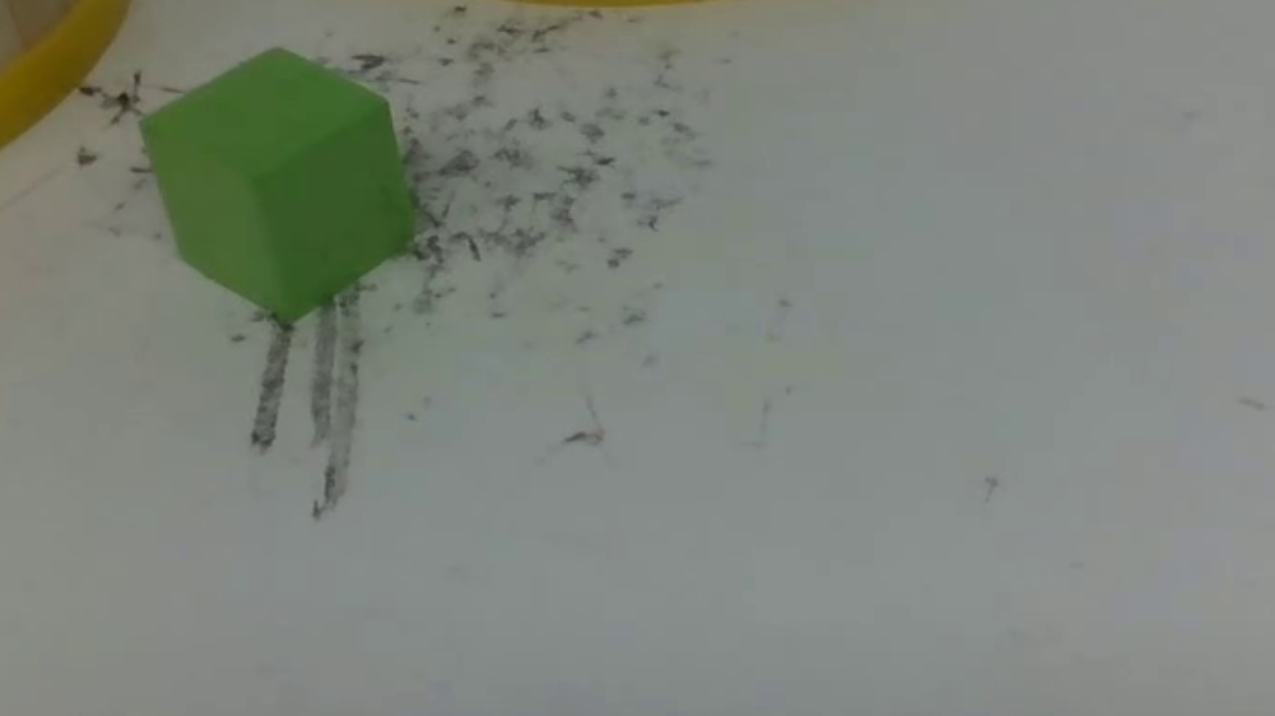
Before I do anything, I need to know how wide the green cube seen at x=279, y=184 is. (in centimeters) About 5.2cm, judging by the image.
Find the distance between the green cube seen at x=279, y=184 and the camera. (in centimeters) I'd estimate 31.3cm.
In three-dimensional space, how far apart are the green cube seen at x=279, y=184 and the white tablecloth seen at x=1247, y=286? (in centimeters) 18.5cm or so.
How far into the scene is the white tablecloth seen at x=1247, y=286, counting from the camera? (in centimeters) It's about 32.9cm away.
